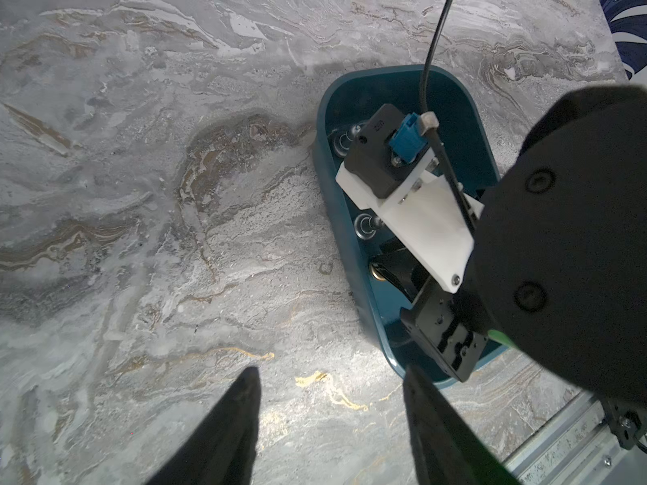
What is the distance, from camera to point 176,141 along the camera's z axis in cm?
23.0

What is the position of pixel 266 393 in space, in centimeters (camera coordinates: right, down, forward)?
(-4.6, 11.5, 23.1)

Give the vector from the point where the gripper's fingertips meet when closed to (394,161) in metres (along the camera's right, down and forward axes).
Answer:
(0.032, -0.084, 0.037)

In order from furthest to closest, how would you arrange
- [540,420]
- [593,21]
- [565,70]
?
[593,21], [565,70], [540,420]

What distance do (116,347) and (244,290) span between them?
3.70 inches

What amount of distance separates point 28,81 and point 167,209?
130 millimetres

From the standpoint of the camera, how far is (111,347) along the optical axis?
0.205m

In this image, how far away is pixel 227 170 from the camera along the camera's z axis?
9.42 inches

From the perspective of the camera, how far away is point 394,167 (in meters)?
0.135

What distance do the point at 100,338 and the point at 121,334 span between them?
0.042 ft

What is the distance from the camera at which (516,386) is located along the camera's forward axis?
11.97 inches

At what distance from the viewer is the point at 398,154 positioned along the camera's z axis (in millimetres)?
133

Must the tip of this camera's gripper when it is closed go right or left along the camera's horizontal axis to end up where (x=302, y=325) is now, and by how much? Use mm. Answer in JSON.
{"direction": "left", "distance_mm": 22}

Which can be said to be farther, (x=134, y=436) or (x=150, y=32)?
(x=150, y=32)

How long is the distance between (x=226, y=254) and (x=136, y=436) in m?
0.133

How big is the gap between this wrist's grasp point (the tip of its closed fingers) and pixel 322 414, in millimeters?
171

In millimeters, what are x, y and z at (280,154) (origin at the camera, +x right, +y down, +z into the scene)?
(-40, -77, 254)

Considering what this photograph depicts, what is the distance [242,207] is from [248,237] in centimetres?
2.5

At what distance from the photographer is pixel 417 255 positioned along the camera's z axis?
14.0 cm

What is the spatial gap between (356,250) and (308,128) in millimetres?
136

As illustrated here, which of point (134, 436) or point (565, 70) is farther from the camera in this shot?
point (565, 70)

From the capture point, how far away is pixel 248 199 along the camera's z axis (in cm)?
24.2

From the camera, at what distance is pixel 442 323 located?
0.528 ft

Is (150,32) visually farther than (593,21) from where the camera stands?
No

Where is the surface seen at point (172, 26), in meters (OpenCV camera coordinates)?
(-0.133, -0.180, 0.238)

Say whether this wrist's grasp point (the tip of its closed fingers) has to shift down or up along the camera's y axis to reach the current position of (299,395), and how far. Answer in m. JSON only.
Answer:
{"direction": "down", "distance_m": 0.075}

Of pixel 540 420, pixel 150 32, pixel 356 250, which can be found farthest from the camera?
pixel 540 420
